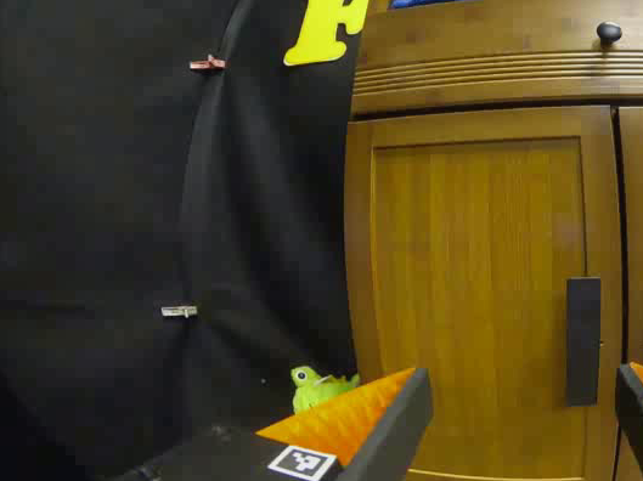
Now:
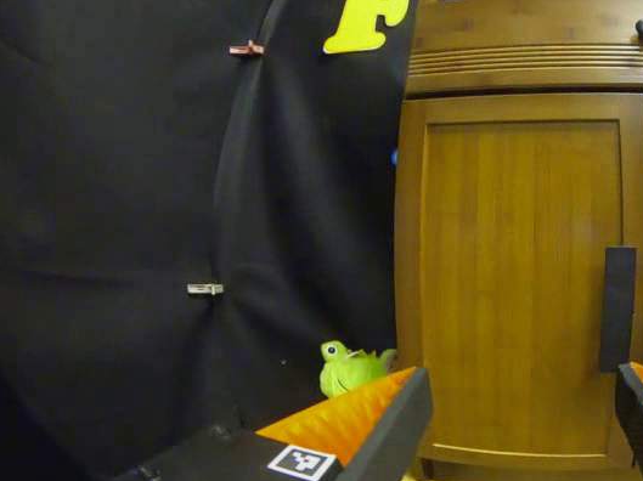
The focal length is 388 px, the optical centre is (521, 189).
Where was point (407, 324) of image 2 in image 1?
[367, 355]
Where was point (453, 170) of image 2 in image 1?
[403, 196]
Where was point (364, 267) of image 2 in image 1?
[334, 285]
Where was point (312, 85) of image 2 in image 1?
[275, 99]
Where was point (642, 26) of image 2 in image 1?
[604, 29]
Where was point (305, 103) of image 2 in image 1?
[268, 118]
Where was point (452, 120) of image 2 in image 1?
[400, 143]
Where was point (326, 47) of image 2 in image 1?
[286, 59]
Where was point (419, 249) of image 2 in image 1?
[373, 280]
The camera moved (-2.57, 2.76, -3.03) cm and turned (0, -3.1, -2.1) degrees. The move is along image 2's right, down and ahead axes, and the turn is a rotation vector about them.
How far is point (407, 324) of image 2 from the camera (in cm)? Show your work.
In image 1: (367, 355)
Lens distortion: too large to triangulate
Depth by eye ≈ 40.4 cm
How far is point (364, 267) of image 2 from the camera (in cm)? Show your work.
In image 1: (334, 285)
Lens distortion: too large to triangulate
Depth by eye ≈ 88.3 cm
